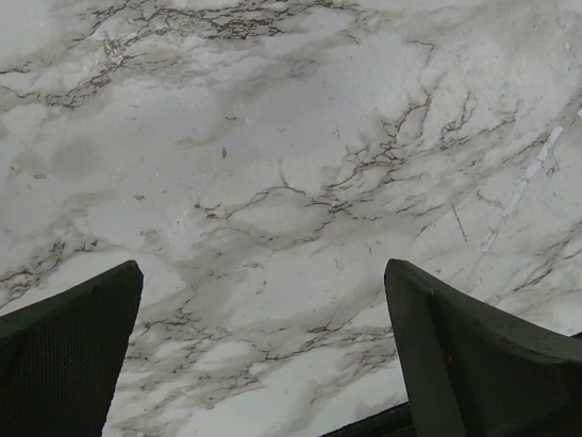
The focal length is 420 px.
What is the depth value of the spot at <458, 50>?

9 inches.

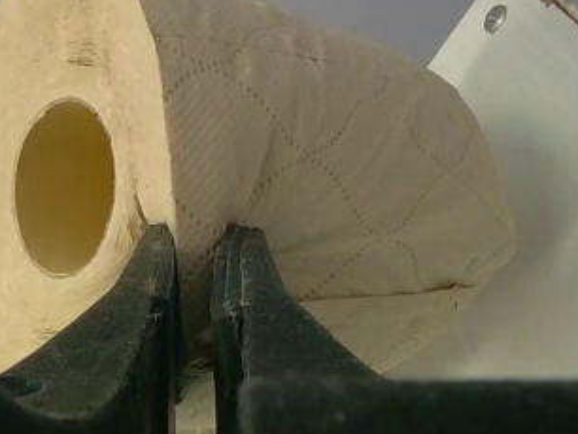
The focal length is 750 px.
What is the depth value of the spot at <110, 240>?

6 inches.

